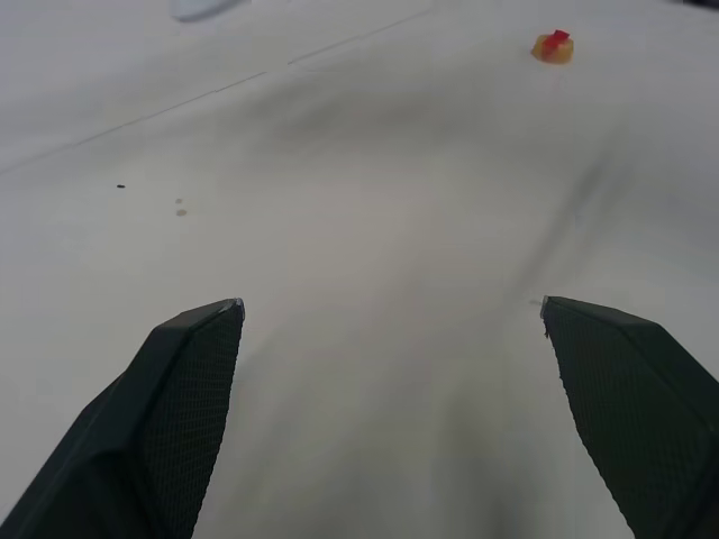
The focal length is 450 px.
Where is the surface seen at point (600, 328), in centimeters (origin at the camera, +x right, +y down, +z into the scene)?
(4.4, 1.0, 8.1)

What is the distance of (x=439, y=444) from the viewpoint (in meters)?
0.128

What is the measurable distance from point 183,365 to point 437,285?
118mm

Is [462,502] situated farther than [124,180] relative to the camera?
No

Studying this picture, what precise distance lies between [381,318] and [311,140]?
0.407ft

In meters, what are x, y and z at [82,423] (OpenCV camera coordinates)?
(-0.038, 0.021, 0.061)

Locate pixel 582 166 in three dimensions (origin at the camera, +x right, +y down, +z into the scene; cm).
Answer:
(12.2, -5.7, 23.9)

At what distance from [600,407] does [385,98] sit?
0.786 ft

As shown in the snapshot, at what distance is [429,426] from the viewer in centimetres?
13.1

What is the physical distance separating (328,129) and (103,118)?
5.00 inches

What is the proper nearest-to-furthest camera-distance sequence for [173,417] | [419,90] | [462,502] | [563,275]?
1. [173,417]
2. [462,502]
3. [563,275]
4. [419,90]

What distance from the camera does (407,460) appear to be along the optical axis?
12.5 centimetres

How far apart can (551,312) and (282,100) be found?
22.3 cm

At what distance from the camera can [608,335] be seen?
78mm

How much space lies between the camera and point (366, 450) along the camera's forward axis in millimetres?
125

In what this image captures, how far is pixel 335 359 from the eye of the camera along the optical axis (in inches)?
5.69

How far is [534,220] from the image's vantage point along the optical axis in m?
0.206

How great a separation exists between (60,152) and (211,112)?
8.1 cm

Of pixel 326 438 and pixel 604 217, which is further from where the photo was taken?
pixel 604 217

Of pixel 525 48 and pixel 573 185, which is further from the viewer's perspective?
pixel 525 48

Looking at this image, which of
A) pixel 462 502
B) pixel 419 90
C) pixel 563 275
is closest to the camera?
pixel 462 502

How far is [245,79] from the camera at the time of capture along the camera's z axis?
0.288 m

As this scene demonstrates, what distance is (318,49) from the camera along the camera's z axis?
0.325 meters
